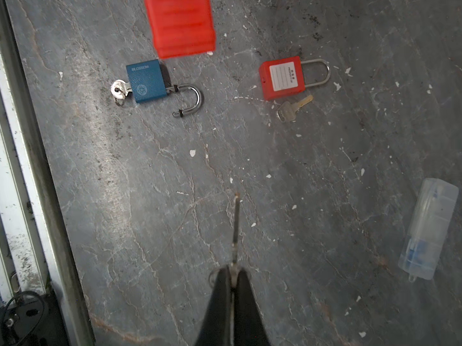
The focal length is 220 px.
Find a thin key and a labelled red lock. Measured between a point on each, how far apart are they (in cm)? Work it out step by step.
Thin key: pixel (287, 110), depth: about 26.9 cm
Labelled red lock: pixel (282, 82), depth: about 24.9 cm
Difference across the image: about 2.8 cm
Depth difference = 26.9 - 24.9 = 2.0 cm
Straight-line distance = sqrt(difference across the image^2 + depth difference^2) = sqrt(2.8^2 + 2.0^2) = 3.4 cm
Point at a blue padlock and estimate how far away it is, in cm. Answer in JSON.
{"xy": [146, 85], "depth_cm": 23.1}
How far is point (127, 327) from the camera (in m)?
0.25
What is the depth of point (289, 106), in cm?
26.9
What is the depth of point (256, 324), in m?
0.06
